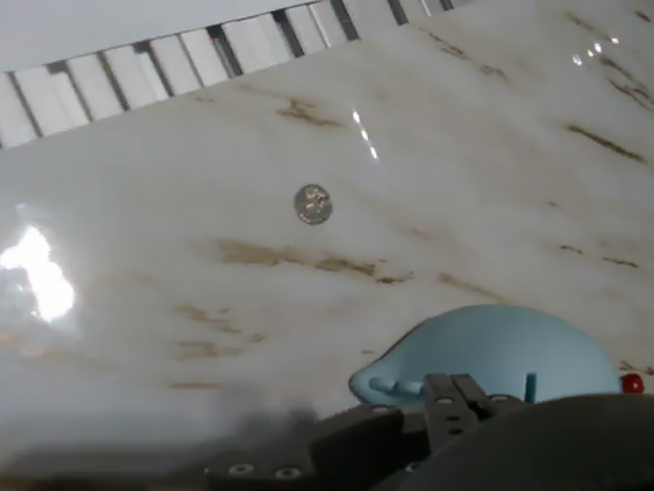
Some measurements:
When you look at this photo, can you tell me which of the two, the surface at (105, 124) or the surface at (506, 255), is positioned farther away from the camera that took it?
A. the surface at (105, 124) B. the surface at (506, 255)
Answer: B
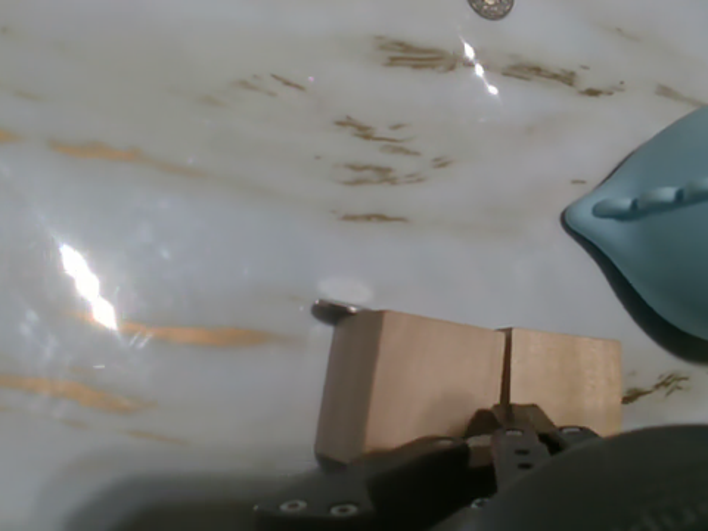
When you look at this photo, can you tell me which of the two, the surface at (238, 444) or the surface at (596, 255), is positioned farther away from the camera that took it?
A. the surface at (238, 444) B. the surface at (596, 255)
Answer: B
